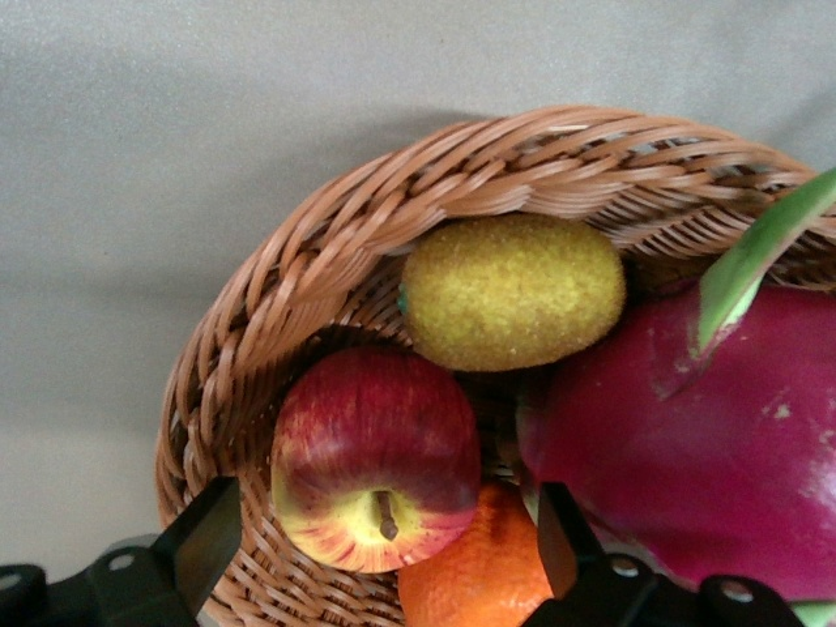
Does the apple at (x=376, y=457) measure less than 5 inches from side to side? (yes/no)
yes
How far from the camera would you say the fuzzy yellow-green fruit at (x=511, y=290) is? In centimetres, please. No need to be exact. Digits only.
13
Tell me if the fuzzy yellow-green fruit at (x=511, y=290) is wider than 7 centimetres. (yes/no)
no
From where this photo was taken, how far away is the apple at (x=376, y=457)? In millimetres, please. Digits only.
143
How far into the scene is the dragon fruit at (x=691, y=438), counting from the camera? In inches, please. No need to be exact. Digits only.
5
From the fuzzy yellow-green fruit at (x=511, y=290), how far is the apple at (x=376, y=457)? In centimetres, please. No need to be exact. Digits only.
6
